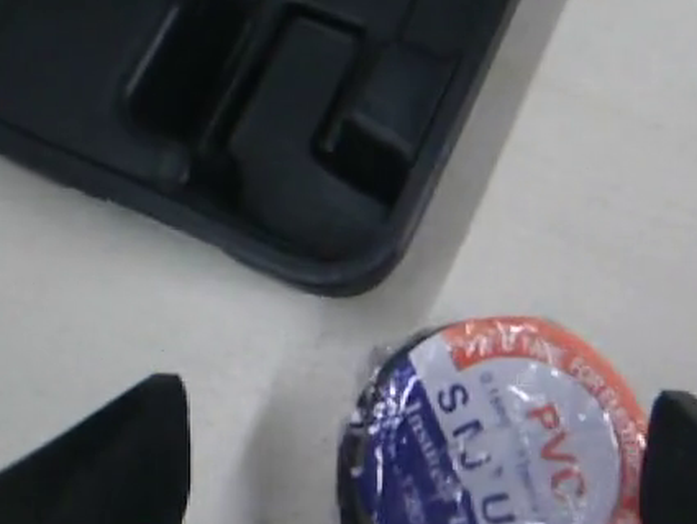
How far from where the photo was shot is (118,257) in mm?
159

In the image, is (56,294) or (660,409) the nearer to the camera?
(660,409)

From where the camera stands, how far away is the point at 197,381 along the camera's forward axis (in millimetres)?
151

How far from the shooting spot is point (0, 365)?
0.16 m

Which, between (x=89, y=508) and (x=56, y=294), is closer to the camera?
(x=89, y=508)

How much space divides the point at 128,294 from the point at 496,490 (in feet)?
0.26

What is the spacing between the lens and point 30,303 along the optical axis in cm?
15.9

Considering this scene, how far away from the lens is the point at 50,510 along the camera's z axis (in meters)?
0.08

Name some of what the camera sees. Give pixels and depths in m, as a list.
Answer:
- PVC tape roll (505, 495): 0.119 m

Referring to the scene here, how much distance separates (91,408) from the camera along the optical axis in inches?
5.99

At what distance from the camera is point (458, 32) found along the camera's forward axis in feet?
0.44

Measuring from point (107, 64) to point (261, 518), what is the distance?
80 mm

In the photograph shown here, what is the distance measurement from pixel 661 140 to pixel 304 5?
0.07m

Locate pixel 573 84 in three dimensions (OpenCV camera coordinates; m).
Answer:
(0.044, -0.035, 0.157)

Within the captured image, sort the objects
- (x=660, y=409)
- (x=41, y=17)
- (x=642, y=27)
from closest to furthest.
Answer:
(x=660, y=409), (x=41, y=17), (x=642, y=27)

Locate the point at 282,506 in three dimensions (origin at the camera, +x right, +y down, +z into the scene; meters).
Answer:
(-0.011, 0.043, 0.145)

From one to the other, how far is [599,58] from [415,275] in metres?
0.06

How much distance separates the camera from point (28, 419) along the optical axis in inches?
6.07
